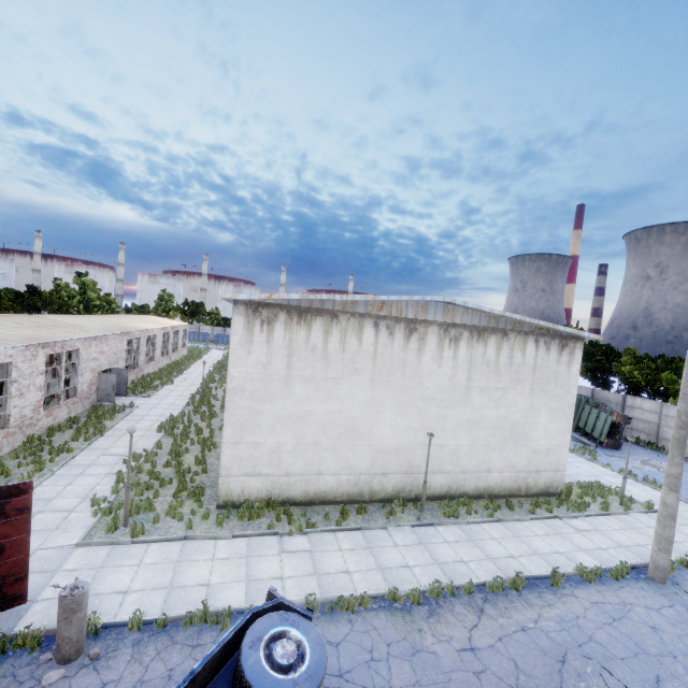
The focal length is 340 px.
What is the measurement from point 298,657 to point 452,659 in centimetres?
505

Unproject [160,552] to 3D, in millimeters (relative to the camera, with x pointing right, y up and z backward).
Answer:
(-5603, -6359, -10516)

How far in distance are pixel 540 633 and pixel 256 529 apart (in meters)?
8.83

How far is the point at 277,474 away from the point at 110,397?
729 inches

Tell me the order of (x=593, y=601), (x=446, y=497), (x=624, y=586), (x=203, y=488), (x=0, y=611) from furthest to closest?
(x=446, y=497)
(x=203, y=488)
(x=624, y=586)
(x=593, y=601)
(x=0, y=611)

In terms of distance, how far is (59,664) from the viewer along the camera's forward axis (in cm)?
700

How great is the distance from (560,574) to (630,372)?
28688 millimetres

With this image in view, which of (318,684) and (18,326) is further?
(18,326)

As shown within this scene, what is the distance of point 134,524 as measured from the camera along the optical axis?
11.4 metres

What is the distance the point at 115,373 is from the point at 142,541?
59.1 feet

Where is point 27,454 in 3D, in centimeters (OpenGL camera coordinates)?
(-1450, -505, -1576)

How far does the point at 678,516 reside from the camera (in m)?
16.3

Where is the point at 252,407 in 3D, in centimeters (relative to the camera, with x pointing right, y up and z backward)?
(-350, -244, -1310)

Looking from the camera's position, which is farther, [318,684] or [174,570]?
[174,570]

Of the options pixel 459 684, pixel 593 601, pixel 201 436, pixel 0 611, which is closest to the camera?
pixel 459 684

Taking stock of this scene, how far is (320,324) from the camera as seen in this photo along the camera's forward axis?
13.5m

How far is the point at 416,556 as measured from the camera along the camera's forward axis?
453 inches

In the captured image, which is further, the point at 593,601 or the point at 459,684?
the point at 593,601

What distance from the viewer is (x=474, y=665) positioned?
7879 millimetres

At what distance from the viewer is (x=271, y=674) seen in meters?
4.63

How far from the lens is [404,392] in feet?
48.0

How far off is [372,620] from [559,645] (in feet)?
15.5

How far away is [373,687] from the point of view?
7.19 meters
